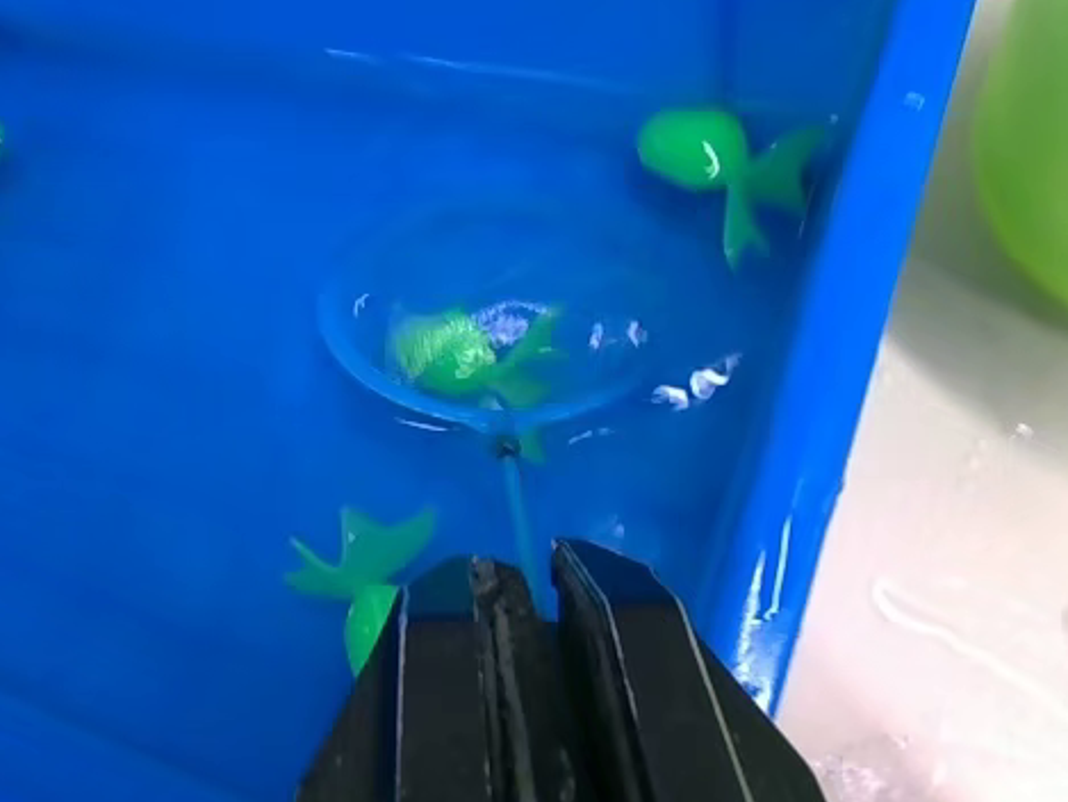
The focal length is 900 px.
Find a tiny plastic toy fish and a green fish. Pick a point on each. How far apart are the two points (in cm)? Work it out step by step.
Tiny plastic toy fish: at (445, 352), depth ≈ 18.4 cm
Green fish: at (697, 149), depth ≈ 19.3 cm
Difference across the image ≈ 7.1 cm
Depth difference = 19.3 - 18.4 = 0.9 cm
Distance = sqrt(difference across the image^2 + depth difference^2) = sqrt(7.1^2 + 0.9^2) = 7.2 cm
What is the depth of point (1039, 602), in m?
0.19
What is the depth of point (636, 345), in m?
0.18
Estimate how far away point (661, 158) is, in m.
0.20
